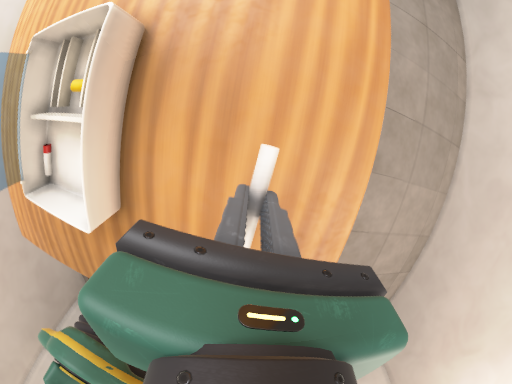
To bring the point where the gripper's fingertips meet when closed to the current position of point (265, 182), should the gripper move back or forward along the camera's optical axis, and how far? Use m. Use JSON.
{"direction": "back", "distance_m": 0.022}

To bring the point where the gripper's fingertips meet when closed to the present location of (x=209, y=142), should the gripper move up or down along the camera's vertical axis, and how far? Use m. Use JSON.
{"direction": "up", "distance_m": 0.078}

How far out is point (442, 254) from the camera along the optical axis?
1038mm

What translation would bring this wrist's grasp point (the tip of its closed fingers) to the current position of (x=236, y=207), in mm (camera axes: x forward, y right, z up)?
(-56, -12, -4)

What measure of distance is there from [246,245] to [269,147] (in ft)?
0.319

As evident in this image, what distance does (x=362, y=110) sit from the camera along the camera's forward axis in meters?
0.248

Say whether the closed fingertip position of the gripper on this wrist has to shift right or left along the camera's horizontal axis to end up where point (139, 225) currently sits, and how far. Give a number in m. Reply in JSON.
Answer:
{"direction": "left", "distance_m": 0.045}

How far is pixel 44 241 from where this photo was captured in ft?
1.182

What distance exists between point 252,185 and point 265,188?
0.038 feet

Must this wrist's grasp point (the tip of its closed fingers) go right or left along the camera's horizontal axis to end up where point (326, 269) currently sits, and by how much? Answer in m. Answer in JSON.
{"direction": "right", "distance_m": 0.030}

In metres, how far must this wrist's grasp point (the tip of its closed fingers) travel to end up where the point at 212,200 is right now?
0.133

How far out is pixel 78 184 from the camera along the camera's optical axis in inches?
11.04

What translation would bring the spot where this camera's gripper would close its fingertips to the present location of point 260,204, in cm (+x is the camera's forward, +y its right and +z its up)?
(-1.3, 0.5, -0.4)

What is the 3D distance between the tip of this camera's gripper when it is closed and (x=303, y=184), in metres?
0.129

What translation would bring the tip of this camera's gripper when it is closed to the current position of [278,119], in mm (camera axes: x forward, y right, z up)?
(71, 33, 108)

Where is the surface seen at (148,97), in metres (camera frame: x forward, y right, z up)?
(0.241, -0.165, 0.145)

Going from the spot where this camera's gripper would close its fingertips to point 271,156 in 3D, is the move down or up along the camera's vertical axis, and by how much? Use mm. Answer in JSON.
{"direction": "up", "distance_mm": 36}

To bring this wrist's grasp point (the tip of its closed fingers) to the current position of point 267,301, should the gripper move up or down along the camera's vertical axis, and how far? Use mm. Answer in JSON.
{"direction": "down", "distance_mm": 26}

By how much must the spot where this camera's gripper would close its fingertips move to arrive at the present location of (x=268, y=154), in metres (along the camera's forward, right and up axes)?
(-0.031, 0.011, 0.037)

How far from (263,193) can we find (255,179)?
14mm
